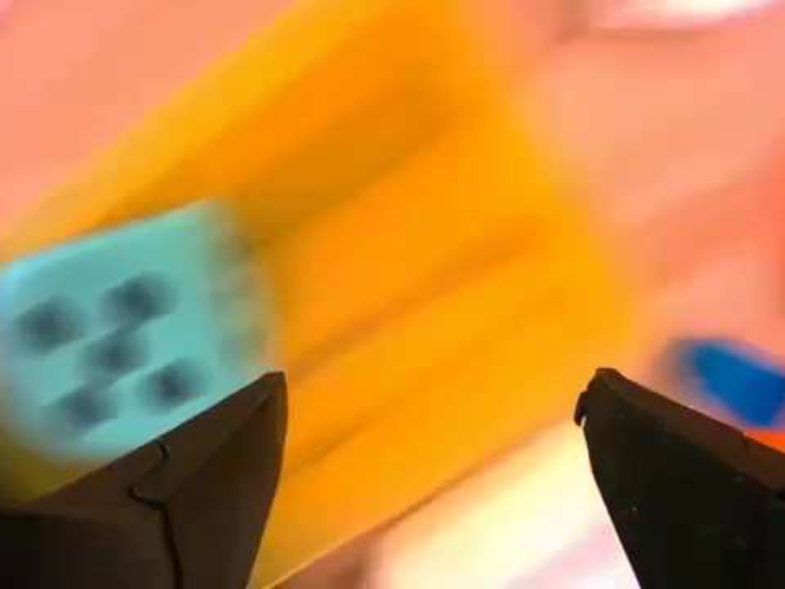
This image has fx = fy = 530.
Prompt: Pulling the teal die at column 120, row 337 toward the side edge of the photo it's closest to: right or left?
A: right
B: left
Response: B

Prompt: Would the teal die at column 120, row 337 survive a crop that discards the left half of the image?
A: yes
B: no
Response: B

